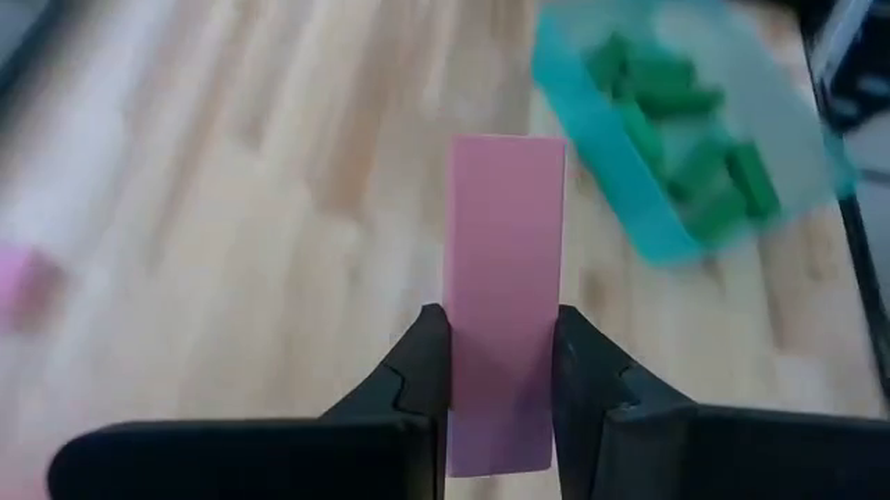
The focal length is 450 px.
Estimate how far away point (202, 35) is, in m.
0.40
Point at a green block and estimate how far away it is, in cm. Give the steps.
Pixel: (746, 167)
Edge pixels: (735, 144), (768, 216)
Size in pixels = √((768 − 735)² + (216 − 144)²) = 79 px
Physical size ≈ 7.3 cm
Distance from the camera = focal length × physical size ÷ size in pixels = 450 × 7.3 ÷ 79 = 41.6 cm
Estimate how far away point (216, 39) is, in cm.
40.1
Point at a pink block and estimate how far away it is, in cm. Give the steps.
Pixel: (505, 210)
Edge pixels: (493, 473), (508, 136)
Size in pixels = √((508 − 493)² + (473 − 136)²) = 337 px
Physical size ≈ 7.4 cm
Distance from the camera = focal length × physical size ÷ size in pixels = 450 × 7.4 ÷ 337 = 9.9 cm
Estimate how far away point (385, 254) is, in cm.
35.1
